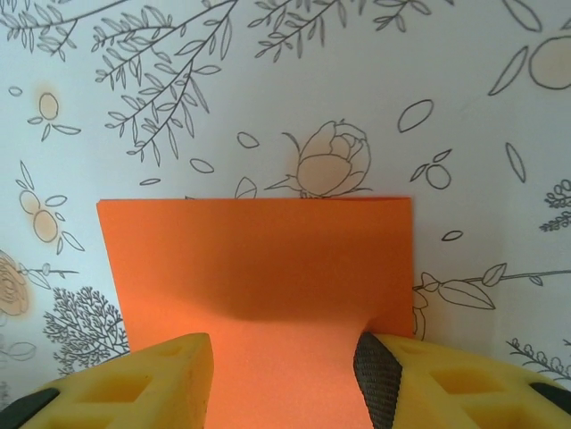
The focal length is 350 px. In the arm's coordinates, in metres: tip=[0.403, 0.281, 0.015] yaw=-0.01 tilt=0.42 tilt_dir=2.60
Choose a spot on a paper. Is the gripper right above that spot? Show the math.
Paper: pixel (254, 259)
Where the gripper would land: (298, 337)
Error right in the picture ≈ -0.012 m
Error up in the picture ≈ 0.022 m
Picture right, in the arm's axes = (cos(yaw), sin(yaw)) = (cos(-0.01), sin(-0.01)) = (1.000, -0.010)
Picture up, in the arm's axes = (-sin(yaw), cos(yaw)) = (0.010, 1.000)
Move = error right × picture right + error up × picture up = -0.012 × (1.000, -0.010) + 0.022 × (0.010, 1.000) = (-0.012, 0.022) m
Goal = tip + move = (0.403, 0.281) + (-0.012, 0.022) = (0.391, 0.303) m
Length of the move = √((-0.012)² + 0.022²) = 0.025 m
Lined up (within 0.02 m)? 0.025 ≥ 0.02, so no
